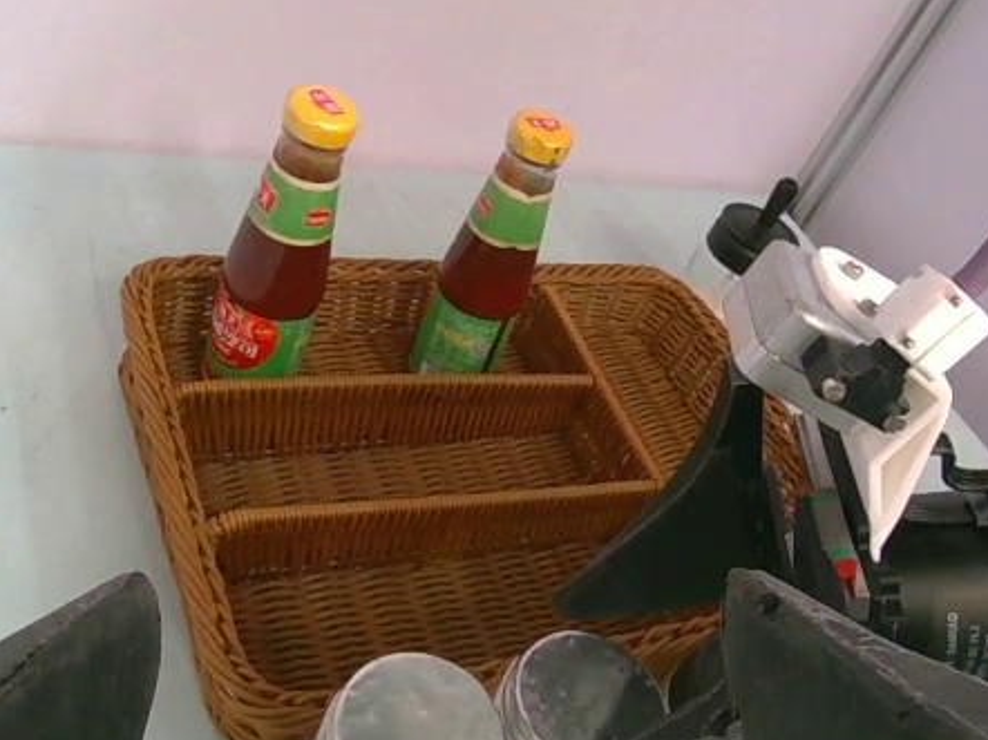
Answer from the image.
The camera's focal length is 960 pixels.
- the brown wicker divided tray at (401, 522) offset from the gripper tips along pointing direction: 210 mm
- the brown wicker divided tray lateral offset from the jaws: 22 mm left
